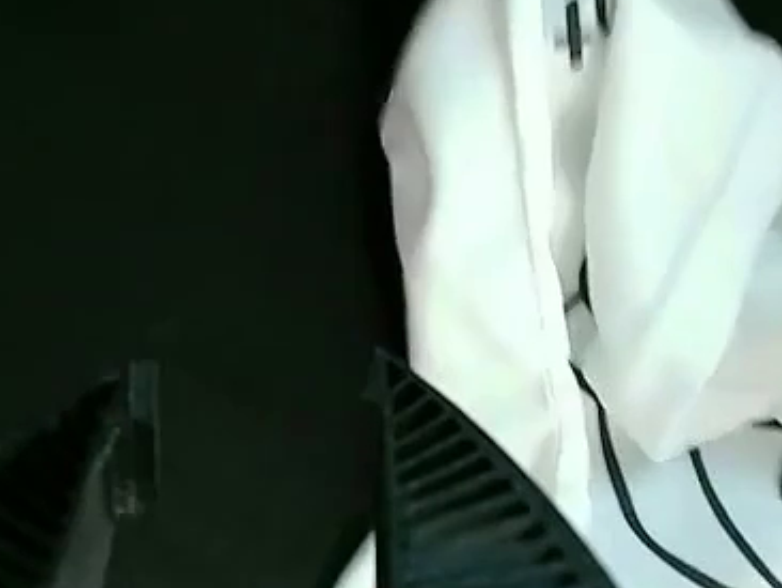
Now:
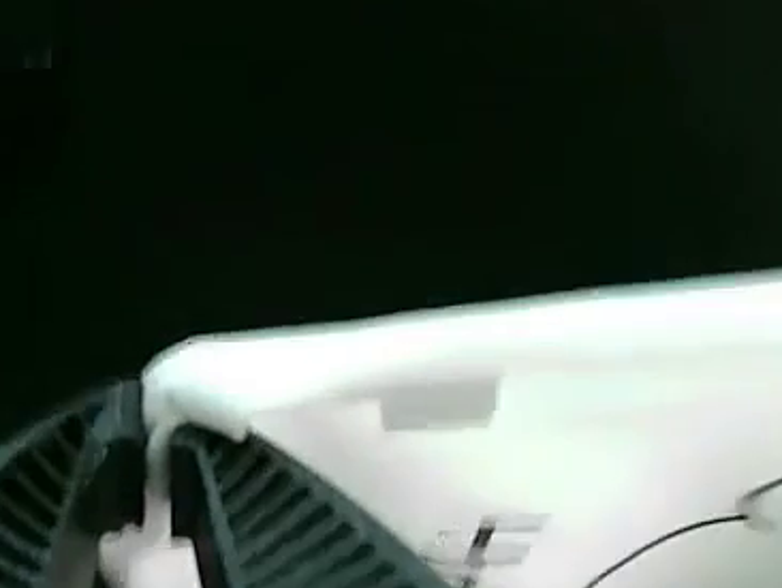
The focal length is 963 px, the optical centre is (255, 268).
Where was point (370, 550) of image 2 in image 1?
on the gripper
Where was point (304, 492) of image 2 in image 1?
on the gripper
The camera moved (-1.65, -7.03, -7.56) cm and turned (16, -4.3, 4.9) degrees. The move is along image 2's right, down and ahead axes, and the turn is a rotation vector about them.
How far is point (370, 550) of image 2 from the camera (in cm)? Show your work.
In image 1: it moves with the camera, so can't triangulate
Depth by eye ≈ 9.6 cm
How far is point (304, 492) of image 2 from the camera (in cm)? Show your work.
In image 1: it moves with the camera, so can't triangulate
Depth by eye ≈ 10.7 cm
